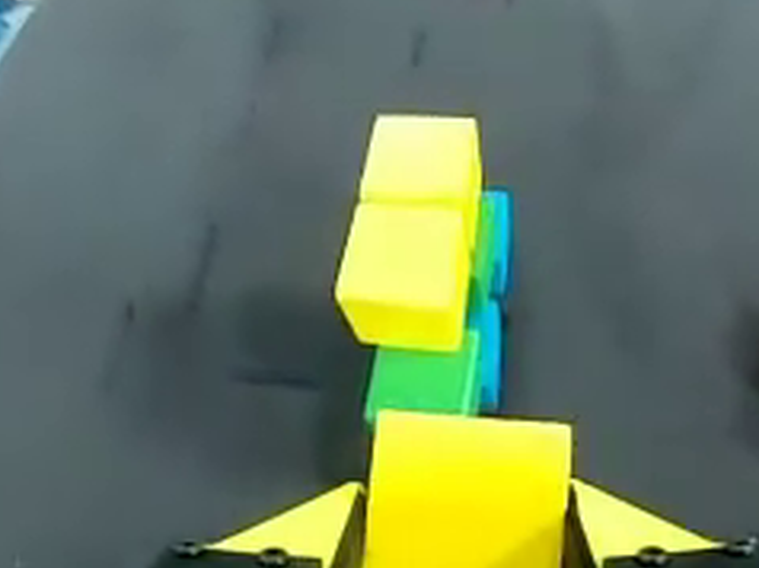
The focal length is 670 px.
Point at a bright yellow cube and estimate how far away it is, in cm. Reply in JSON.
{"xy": [419, 157], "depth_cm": 19.2}
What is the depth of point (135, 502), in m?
0.230
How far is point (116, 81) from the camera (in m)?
0.352
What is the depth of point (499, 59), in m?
0.335
